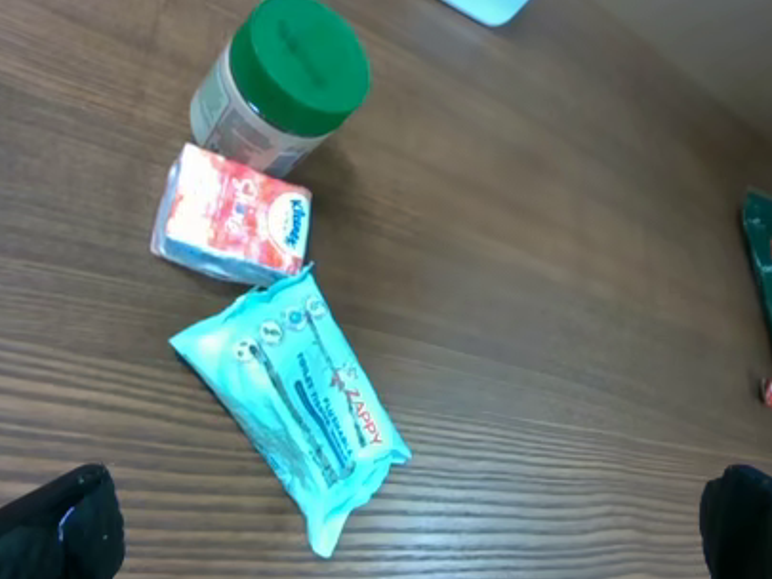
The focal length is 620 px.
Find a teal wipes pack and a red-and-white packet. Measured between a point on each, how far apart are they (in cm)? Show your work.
Teal wipes pack: pixel (269, 353), depth ≈ 29.2 cm
Red-and-white packet: pixel (231, 231), depth ≈ 30.2 cm
Difference across the image ≈ 6.2 cm
Depth difference = 30.2 − 29.2 = 1.0 cm
Total distance = √(difference across the image² + depth difference²) = √(6.2² + 1.0²) = 6.3 cm
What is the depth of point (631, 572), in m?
0.449
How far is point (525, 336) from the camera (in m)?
0.457
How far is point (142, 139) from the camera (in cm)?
31.9
